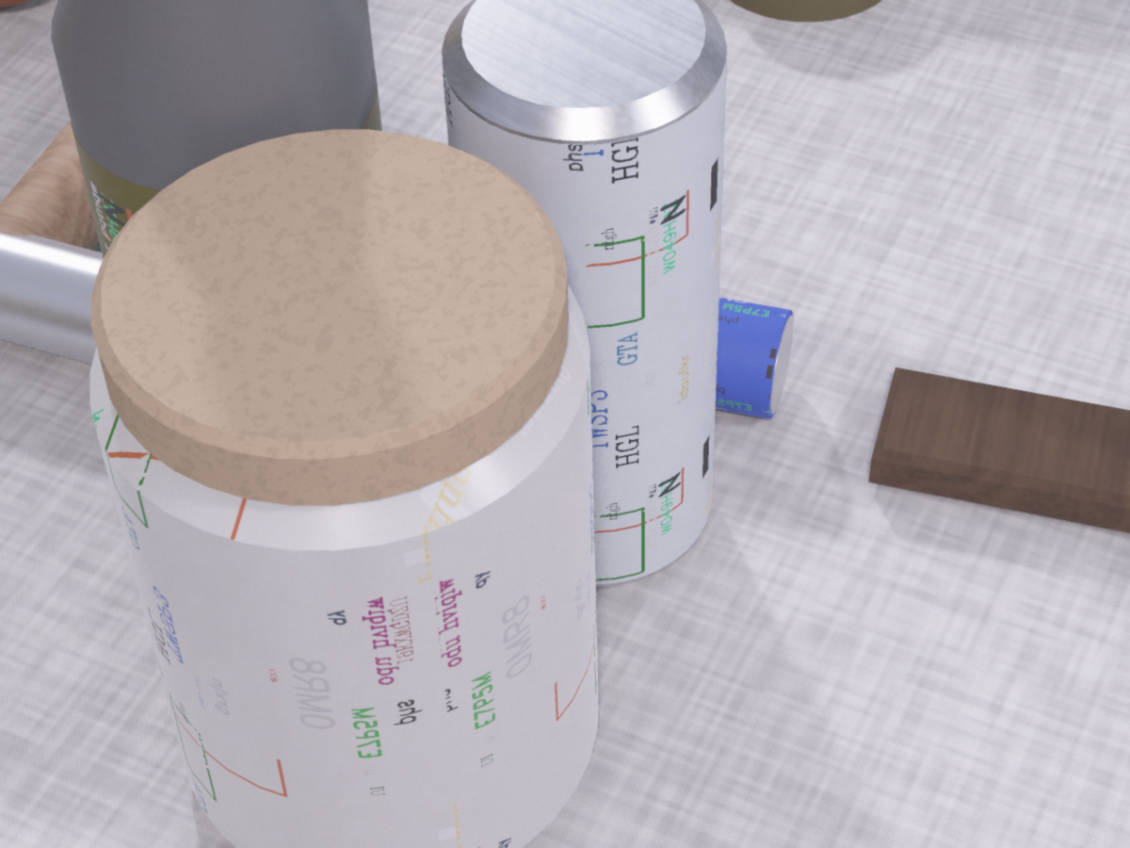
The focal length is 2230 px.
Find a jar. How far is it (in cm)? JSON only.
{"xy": [357, 490], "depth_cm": 35.4}
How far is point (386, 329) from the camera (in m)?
0.364
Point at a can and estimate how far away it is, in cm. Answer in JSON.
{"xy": [623, 225], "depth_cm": 41.2}
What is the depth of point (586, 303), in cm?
42.5
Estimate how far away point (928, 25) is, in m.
0.628
